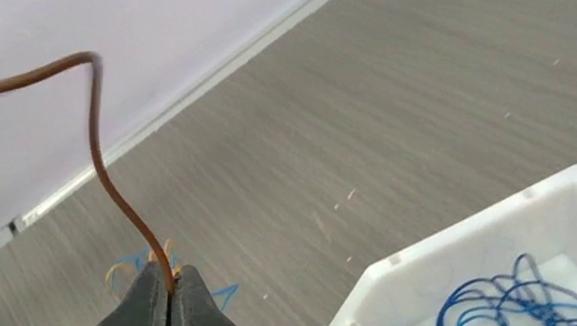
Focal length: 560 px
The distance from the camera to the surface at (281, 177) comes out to five hundred thirty-seven millimetres.
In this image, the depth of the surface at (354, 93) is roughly five hundred eighty-nine millimetres.
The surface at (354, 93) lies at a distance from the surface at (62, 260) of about three hundred forty-two millimetres.
